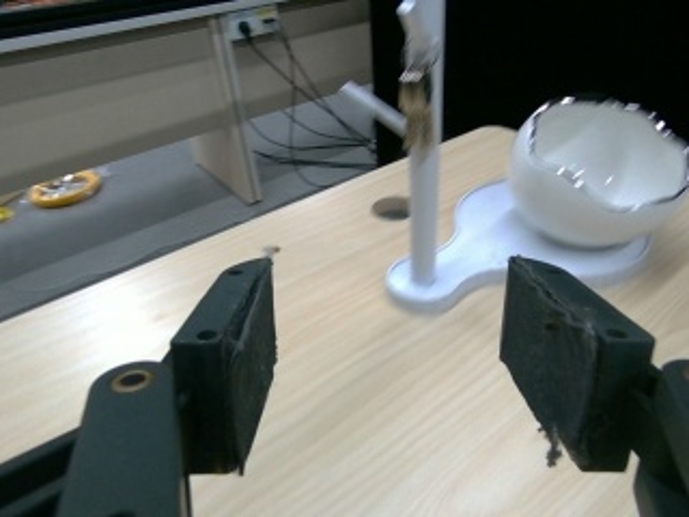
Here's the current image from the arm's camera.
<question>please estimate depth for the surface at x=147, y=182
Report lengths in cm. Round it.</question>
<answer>about 198 cm</answer>
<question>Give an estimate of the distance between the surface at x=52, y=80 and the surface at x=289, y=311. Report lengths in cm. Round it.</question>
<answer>about 117 cm</answer>
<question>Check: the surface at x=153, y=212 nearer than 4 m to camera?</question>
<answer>yes</answer>
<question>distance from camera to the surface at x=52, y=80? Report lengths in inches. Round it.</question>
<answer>about 47 in</answer>
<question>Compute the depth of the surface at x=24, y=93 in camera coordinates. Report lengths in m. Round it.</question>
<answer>about 1.17 m</answer>
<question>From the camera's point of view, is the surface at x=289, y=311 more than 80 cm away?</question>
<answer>no</answer>
